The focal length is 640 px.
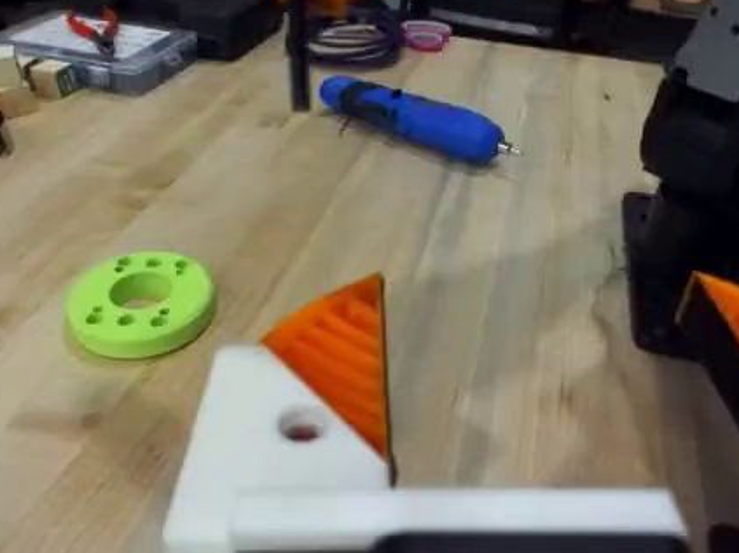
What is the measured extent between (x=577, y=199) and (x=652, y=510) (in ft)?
1.612

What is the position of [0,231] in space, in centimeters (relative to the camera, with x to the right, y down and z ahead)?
(-27.6, -3.4, 48.5)

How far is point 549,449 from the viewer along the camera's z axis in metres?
0.349

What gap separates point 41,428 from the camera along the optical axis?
0.346 m

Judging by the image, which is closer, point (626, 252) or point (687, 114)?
point (687, 114)

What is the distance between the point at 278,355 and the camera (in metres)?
0.161

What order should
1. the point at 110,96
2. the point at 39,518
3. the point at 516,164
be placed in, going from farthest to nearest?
the point at 110,96 → the point at 516,164 → the point at 39,518

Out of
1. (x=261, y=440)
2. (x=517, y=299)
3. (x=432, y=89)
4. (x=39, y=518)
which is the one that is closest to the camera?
(x=261, y=440)

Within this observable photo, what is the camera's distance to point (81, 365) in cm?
38.2

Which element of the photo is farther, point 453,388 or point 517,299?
point 517,299

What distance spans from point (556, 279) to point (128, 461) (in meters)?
0.310

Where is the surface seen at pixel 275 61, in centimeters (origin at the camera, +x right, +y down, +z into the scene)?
(-11.6, -26.6, 78.7)

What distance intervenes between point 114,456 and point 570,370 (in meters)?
0.267

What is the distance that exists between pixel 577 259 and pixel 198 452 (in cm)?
41.6

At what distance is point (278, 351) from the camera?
0.537 ft

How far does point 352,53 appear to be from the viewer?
2.555 ft

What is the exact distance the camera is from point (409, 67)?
0.795 m

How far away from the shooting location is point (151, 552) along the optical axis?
0.295m

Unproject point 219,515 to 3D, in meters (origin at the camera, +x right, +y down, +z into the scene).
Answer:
(-0.027, 0.044, 0.118)

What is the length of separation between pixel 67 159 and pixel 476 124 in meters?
0.368

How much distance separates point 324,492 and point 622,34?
170.7 cm

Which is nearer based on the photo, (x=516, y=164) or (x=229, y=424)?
(x=229, y=424)

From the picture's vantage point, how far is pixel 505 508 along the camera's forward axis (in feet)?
0.340
